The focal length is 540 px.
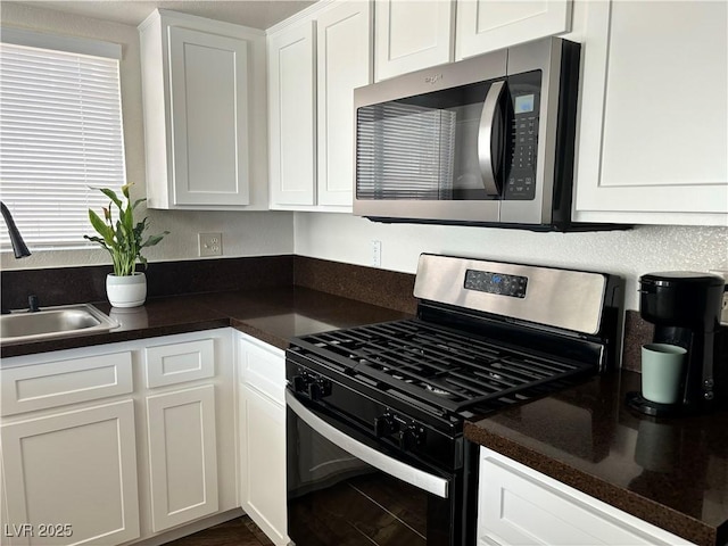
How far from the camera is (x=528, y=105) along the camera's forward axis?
1259mm

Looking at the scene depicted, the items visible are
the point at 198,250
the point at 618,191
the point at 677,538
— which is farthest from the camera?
the point at 198,250

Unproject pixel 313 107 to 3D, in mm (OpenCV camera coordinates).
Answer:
(-198, -648, 2117)

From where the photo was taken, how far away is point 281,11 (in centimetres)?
216

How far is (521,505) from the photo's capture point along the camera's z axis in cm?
105

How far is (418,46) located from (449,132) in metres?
0.33

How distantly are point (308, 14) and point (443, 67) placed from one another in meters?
0.90

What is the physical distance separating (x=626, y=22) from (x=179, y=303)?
1961mm

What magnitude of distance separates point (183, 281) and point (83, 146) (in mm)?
726

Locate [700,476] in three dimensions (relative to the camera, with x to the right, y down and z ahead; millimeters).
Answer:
(562, 339, 903)

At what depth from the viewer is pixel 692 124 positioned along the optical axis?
1.05 metres

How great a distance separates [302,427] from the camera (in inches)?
66.5

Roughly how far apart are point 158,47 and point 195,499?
1.81 meters

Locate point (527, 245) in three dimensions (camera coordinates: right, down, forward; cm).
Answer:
(52, -9, 172)

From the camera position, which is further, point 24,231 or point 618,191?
point 24,231

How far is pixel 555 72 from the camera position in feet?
3.95

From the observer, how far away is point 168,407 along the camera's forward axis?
201 centimetres

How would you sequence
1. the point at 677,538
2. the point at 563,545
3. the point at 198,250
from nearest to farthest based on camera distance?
1. the point at 677,538
2. the point at 563,545
3. the point at 198,250

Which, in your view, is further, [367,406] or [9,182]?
[9,182]

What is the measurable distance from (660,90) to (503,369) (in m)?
0.75

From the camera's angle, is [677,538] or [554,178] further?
[554,178]

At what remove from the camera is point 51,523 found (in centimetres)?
183

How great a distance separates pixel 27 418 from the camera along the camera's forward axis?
1742 millimetres
